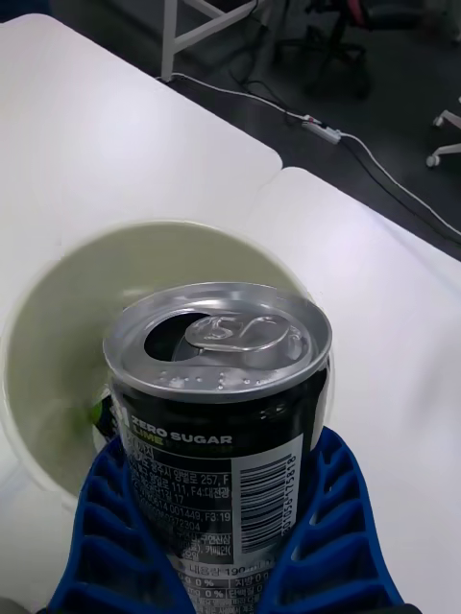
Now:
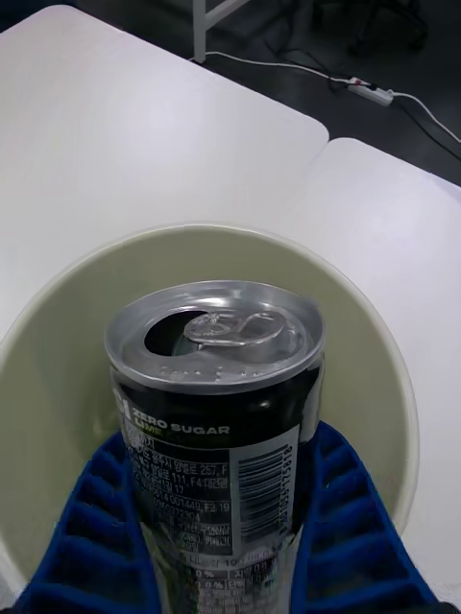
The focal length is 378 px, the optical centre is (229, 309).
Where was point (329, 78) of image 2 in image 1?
[286, 112]
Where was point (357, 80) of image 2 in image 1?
[310, 117]
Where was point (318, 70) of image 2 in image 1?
[276, 104]
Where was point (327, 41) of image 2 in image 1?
[286, 79]
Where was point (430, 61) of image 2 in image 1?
[373, 110]
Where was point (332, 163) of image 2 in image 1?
[284, 188]
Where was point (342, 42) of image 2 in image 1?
[298, 82]
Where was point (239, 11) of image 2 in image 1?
[206, 39]
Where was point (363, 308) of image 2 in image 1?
[300, 293]
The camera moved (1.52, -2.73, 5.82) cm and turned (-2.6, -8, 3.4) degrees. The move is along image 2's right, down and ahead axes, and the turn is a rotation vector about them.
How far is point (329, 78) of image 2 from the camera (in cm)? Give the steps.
Match in image 1: (286, 112)
Lens distortion: small
With the camera's turn undone = (286, 112) rotated by (2.6, 8, -3.4) degrees = (331, 78)
Disparity in x = 331 - 329 = 2 px, too small to triangulate
Depth ≈ 192.3 cm
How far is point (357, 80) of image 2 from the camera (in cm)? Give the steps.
Match in image 1: (310, 117)
Lens distortion: small
With the camera's turn undone = (310, 117) rotated by (2.6, 8, -3.4) degrees = (357, 80)
Disparity in x = 357 - 357 = 0 px, too small to triangulate
Depth ≈ 190.6 cm
